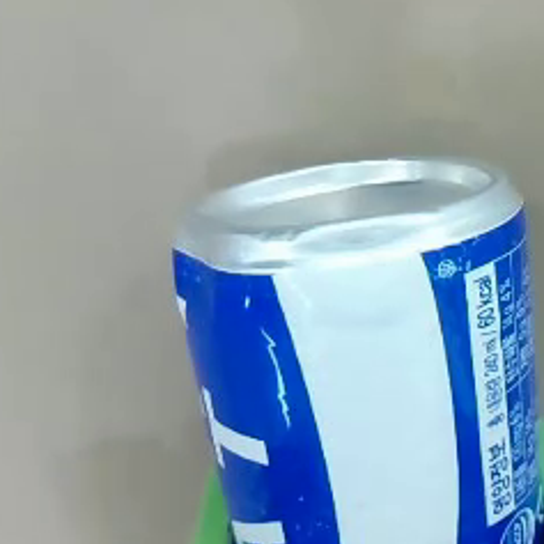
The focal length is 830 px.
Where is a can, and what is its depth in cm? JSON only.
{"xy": [356, 294], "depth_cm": 9.8}
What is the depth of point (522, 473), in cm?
10.9
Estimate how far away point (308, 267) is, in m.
0.097
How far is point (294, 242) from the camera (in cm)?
9.9
